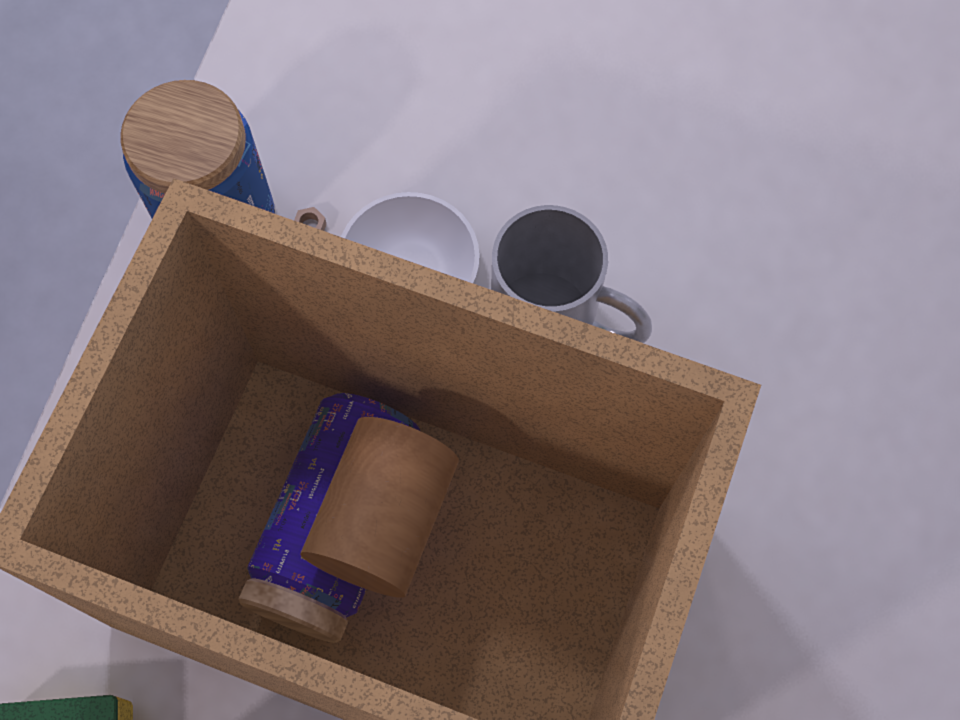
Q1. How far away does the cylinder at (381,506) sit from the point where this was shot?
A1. 665 mm

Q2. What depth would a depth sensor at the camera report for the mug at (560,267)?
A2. 826 mm

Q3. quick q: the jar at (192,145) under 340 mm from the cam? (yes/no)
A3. No

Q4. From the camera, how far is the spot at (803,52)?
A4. 905 mm

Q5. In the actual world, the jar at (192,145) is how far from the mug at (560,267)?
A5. 245 mm

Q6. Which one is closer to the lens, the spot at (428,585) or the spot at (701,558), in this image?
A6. The spot at (701,558)

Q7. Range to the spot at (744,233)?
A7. 856 mm

